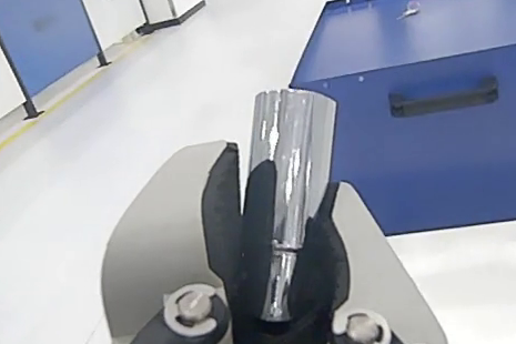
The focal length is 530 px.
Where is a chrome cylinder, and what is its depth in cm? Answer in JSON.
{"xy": [293, 180], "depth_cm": 11.7}
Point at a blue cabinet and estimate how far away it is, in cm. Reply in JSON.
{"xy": [457, 91], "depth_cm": 69.3}
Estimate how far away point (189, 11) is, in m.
6.48
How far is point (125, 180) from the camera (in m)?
2.73
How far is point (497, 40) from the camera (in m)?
0.72
